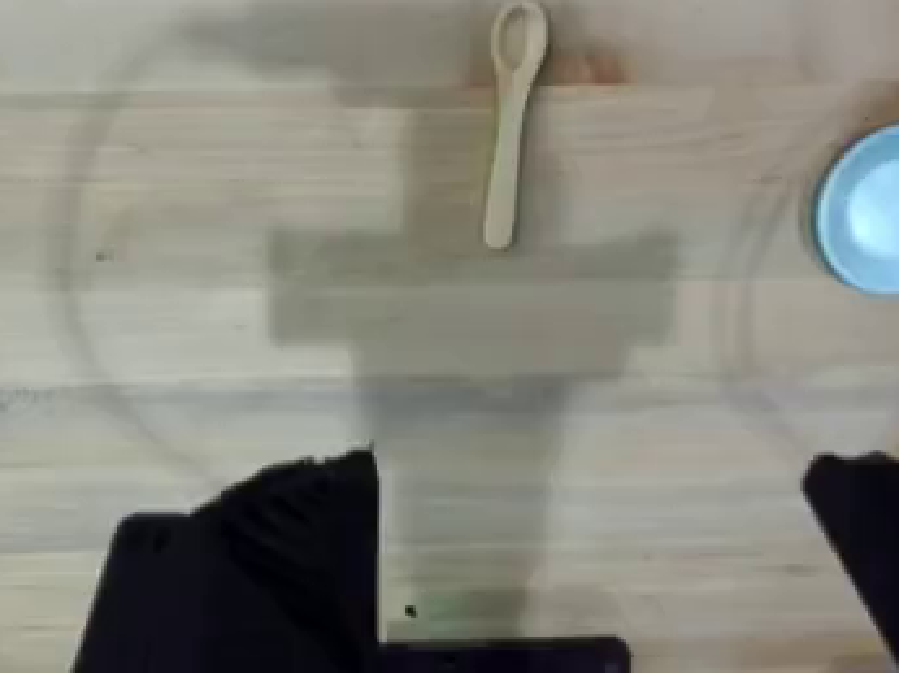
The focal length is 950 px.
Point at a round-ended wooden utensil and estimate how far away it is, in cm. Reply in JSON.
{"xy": [523, 19], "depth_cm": 42.6}
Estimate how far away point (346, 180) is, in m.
0.445
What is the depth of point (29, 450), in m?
0.477
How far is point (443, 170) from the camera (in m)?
0.444
